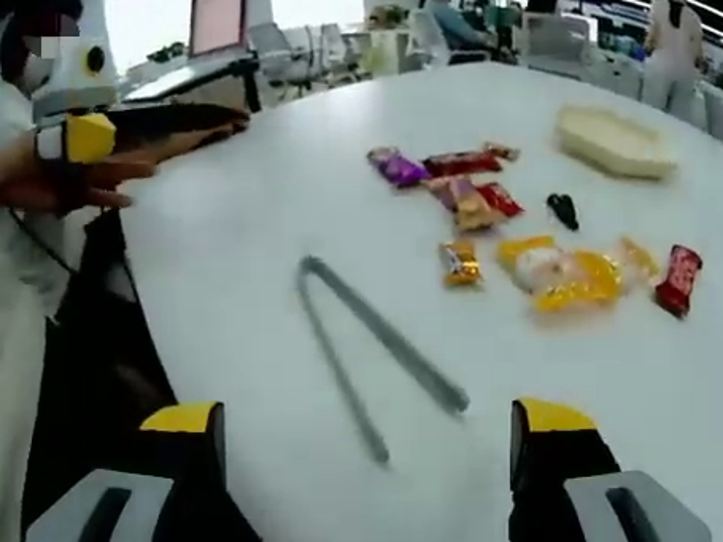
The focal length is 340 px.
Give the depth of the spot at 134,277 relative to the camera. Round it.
Around 25 centimetres.
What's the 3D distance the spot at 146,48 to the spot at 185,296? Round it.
416 centimetres
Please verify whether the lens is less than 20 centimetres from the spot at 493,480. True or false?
true
